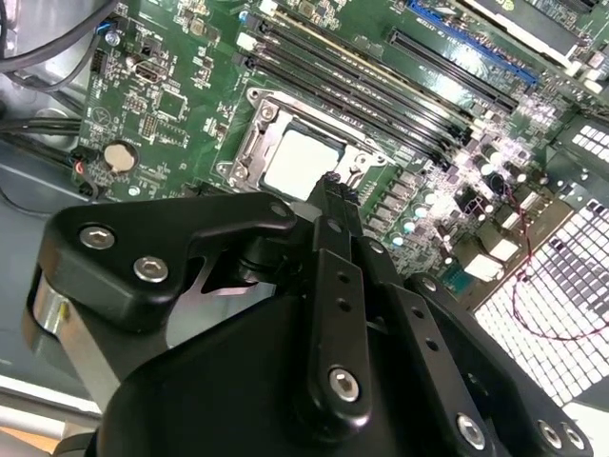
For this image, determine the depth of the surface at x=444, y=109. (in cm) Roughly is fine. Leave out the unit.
24
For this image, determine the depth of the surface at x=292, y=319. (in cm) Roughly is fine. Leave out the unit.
8
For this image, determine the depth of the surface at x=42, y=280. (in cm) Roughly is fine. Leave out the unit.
7
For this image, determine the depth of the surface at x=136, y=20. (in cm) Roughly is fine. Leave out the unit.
22
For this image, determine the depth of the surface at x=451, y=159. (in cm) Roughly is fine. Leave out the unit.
24
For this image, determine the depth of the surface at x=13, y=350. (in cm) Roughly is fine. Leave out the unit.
16
